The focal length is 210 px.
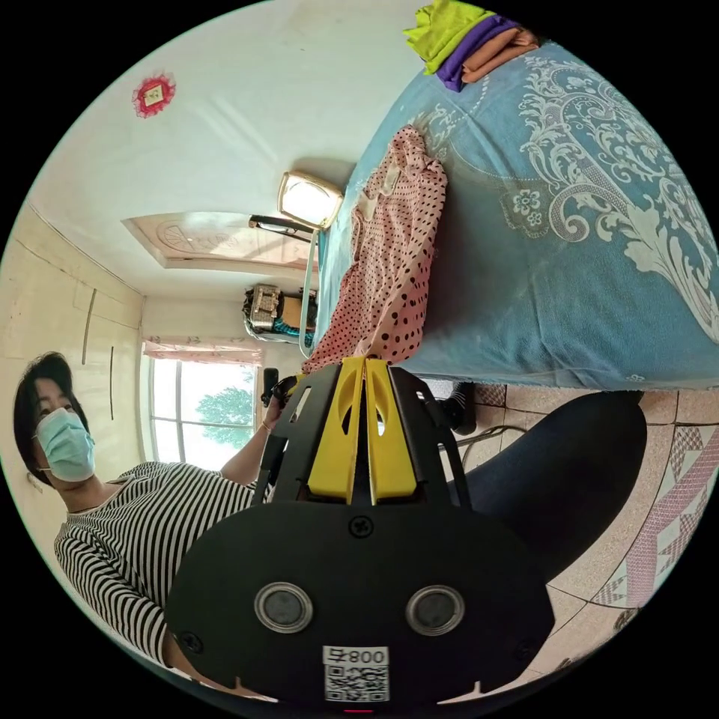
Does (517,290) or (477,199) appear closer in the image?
(517,290)

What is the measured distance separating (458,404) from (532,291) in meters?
0.799

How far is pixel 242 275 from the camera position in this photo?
2601 millimetres

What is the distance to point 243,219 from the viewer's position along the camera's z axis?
1.542 m

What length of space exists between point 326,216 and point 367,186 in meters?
0.754

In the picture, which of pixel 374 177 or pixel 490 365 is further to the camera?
pixel 374 177

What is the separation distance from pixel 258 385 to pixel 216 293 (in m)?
1.931

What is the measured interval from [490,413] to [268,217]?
219.1 centimetres

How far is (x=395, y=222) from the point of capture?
1.632 feet

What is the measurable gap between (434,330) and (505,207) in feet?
0.767

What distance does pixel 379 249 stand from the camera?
0.603 meters

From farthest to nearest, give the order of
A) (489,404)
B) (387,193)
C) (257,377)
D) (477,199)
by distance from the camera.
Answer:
(257,377) > (489,404) > (387,193) > (477,199)

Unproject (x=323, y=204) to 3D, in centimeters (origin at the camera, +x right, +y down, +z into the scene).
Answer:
(-27.7, -115.2, 121.9)

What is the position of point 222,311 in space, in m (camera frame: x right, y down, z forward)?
(-2.673, -1.035, 3.429)

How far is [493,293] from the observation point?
9.37 inches

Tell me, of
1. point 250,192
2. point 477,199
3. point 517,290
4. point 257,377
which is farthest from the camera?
point 257,377

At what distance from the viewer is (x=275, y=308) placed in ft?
9.833

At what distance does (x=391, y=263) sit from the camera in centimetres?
52.4

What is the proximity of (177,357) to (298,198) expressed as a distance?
3.874m

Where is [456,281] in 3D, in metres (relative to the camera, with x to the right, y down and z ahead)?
(0.152, -0.136, 0.301)

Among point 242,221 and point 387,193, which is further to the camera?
point 242,221

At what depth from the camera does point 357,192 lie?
2.986 ft

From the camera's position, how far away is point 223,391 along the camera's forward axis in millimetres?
3790
